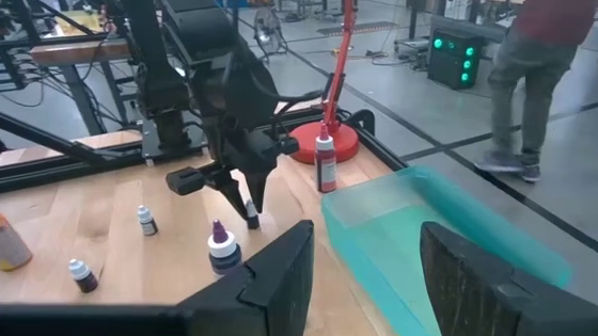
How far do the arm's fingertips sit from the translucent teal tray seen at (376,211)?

I'd put it at 42.9 centimetres.

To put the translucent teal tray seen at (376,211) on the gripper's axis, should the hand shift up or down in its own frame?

Go down.

